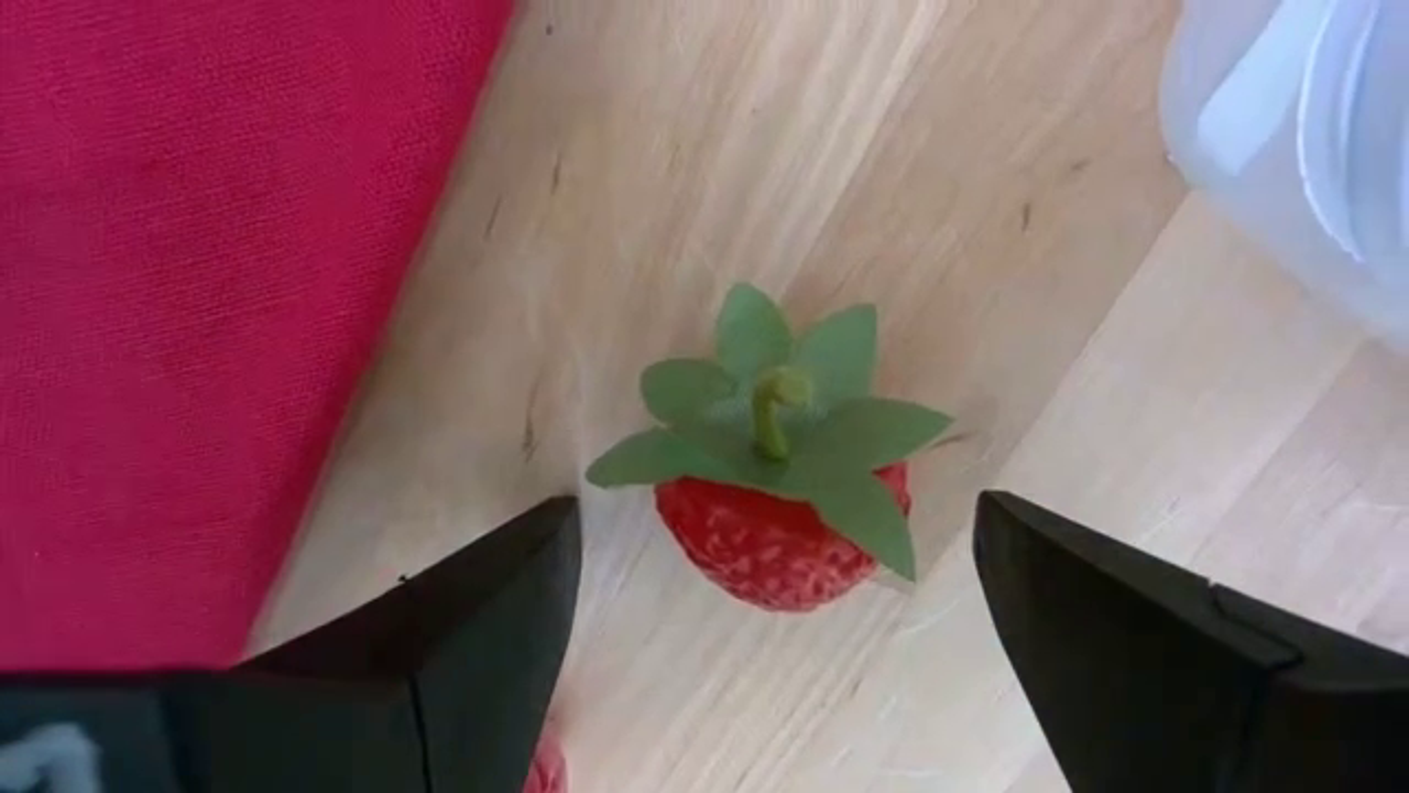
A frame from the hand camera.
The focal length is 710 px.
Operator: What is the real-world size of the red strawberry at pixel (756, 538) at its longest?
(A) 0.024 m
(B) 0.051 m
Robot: (A)
